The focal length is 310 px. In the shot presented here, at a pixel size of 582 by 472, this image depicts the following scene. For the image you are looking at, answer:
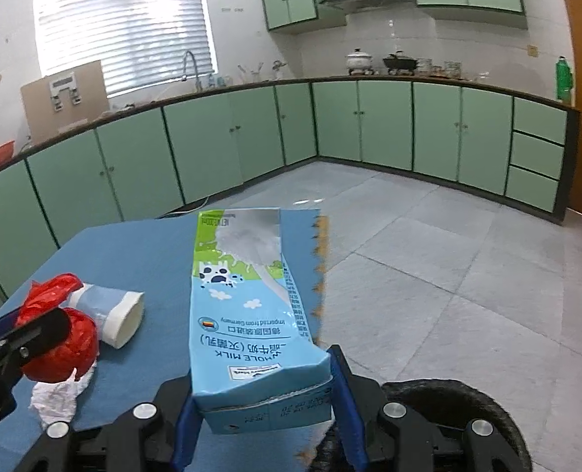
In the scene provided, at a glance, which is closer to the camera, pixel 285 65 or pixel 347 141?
pixel 347 141

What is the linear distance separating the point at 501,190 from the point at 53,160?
2730 millimetres

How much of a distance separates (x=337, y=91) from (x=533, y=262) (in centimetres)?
192.4

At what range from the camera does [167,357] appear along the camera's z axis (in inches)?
10.35

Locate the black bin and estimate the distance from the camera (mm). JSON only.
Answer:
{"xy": [492, 413], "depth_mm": 346}

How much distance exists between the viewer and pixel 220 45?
231.3cm

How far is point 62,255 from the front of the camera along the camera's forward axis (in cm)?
50.5

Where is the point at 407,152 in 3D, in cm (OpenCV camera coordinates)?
(88.4, -64.8, 215.4)

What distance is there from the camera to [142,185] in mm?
1698

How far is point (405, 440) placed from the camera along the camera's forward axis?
58mm

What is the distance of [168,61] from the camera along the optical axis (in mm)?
2029

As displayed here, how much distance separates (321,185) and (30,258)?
6.453 ft

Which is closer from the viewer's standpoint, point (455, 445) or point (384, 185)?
point (455, 445)

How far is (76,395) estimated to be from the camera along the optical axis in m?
0.200

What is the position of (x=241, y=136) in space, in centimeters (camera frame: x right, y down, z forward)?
(-35.0, -73.0, 212.3)

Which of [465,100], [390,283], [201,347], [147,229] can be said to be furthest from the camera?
[465,100]

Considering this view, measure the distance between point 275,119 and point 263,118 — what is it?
12.4 cm

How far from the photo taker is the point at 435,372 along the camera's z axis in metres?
0.756
